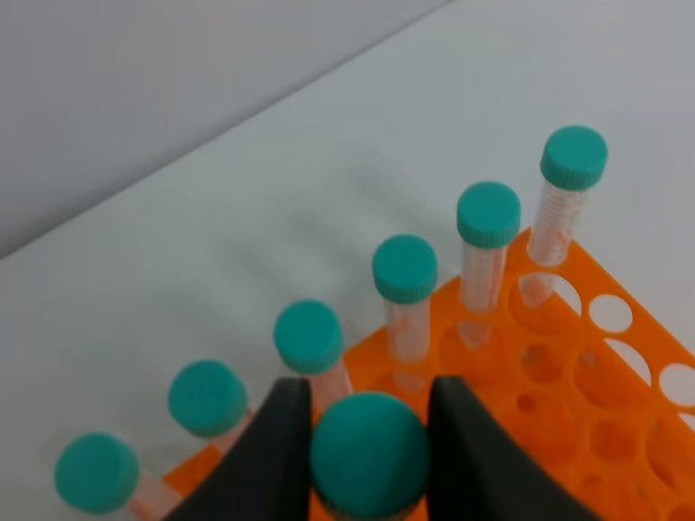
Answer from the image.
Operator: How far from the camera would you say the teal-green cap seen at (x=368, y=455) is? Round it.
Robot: Approx. 11 centimetres.
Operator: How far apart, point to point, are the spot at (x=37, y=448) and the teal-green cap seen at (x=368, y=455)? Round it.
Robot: Approx. 24 centimetres.
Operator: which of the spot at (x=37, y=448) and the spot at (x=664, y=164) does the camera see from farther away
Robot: The spot at (x=664, y=164).
